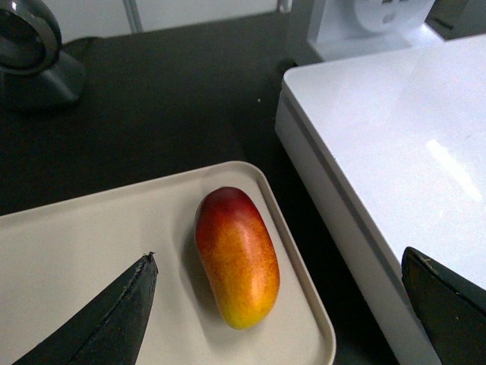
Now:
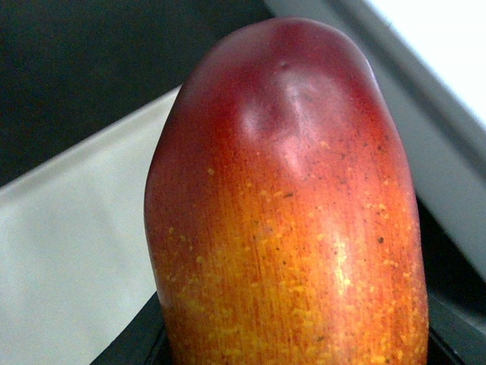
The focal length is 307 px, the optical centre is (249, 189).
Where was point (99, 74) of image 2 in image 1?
[159, 142]
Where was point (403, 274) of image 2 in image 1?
moved
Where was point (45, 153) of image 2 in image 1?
[106, 183]
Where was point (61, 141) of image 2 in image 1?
[119, 178]
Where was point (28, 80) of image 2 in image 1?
[109, 133]
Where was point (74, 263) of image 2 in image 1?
[102, 263]
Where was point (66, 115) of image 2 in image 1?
[128, 161]
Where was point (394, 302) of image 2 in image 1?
moved
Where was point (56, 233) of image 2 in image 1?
[96, 238]
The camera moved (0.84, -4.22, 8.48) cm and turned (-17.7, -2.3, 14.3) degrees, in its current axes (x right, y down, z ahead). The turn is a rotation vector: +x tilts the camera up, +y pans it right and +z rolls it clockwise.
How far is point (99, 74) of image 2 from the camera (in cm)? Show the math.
Match in image 1: (159, 142)
Lens distortion: small
Without the rotation = (159, 142) rotated by (17.7, 2.3, -14.3) degrees = (143, 64)
Parallax in x = 143 − 99 = 44 px
Pixels from centre = 143 − 249 = -106 px
Depth = (focal length × move right − pixels from centre × move ahead) / parallax = (307 × 0.84 − (-106) × 8.48) / 44 = (257.88 − (-898.88)) / 44 = 1156.76 / 44 = 26.3 cm
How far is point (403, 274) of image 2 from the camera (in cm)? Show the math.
Match in image 1: it moved, so can't triangulate
Depth ≈ 5.9 cm
